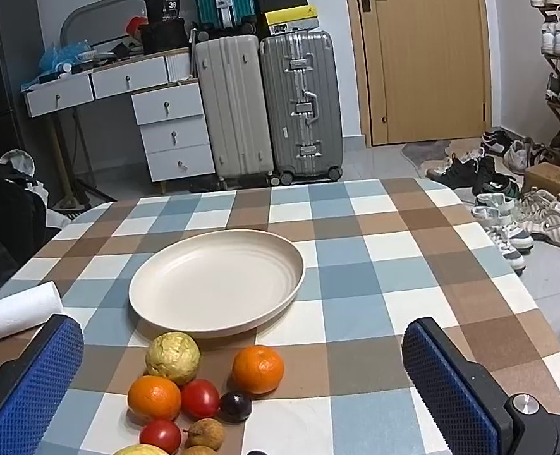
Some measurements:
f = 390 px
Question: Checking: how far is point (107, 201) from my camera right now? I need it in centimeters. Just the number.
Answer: 201.6

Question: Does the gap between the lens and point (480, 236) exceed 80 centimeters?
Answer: nope

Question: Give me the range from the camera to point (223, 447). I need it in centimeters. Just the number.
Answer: 25.2

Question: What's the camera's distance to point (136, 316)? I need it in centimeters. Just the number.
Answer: 40.3

